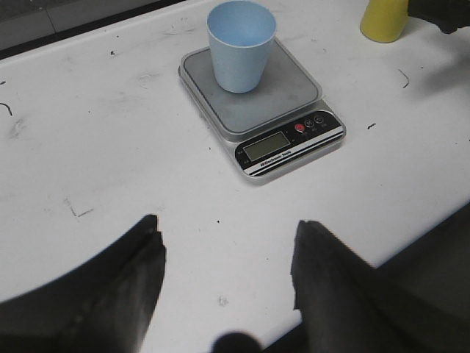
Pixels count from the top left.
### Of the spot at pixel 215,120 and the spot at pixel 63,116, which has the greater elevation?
The spot at pixel 215,120

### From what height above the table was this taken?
~0.37 meters

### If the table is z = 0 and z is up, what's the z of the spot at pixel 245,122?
~0.04 meters

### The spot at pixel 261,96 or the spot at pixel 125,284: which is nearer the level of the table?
The spot at pixel 261,96

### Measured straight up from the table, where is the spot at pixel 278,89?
~0.04 meters

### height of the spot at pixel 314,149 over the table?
~0.02 meters

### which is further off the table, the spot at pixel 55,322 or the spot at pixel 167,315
The spot at pixel 55,322

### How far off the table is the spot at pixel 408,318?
~0.30 meters

